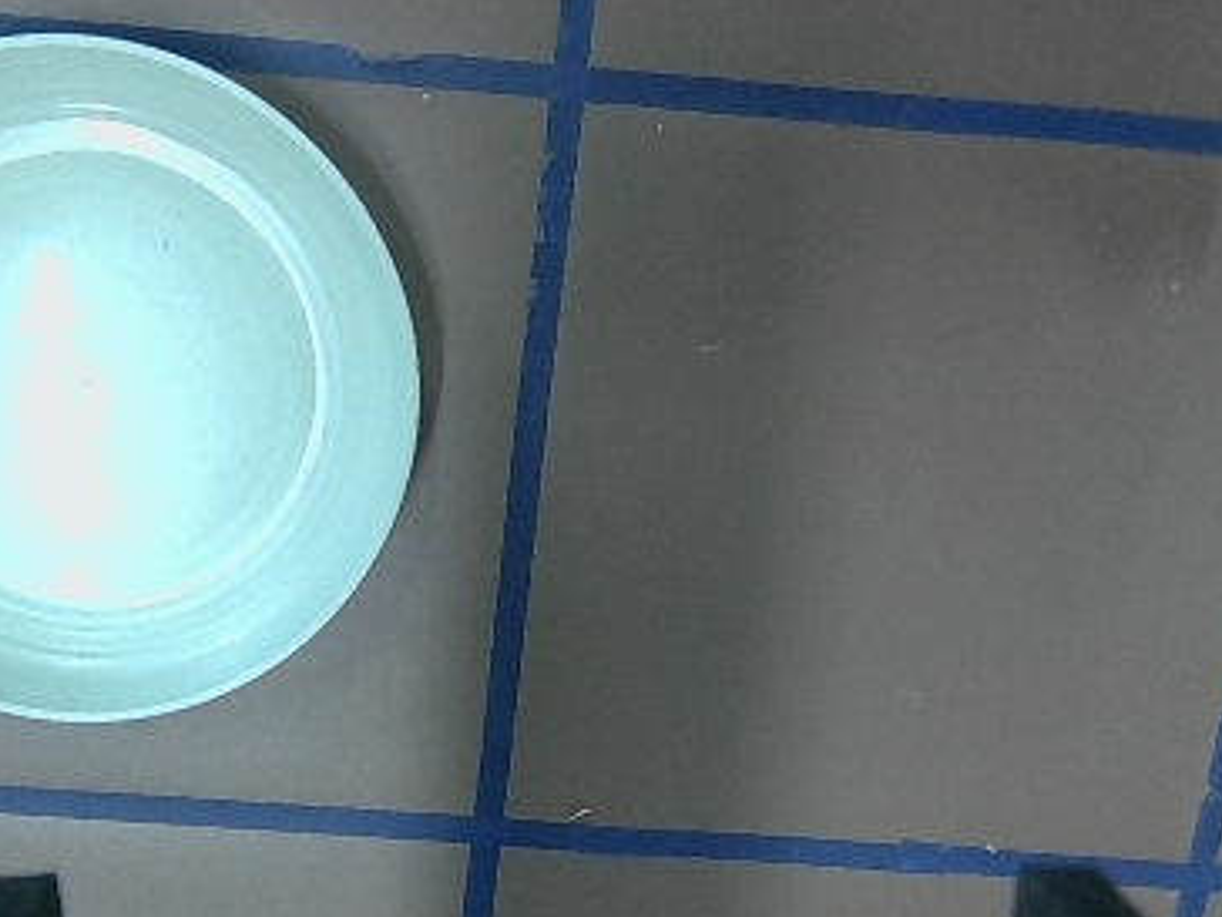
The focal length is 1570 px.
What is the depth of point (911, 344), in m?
0.474
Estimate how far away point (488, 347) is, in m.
0.472
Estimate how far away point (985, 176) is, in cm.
46.2
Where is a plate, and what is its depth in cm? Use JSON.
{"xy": [68, 377], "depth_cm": 46.4}
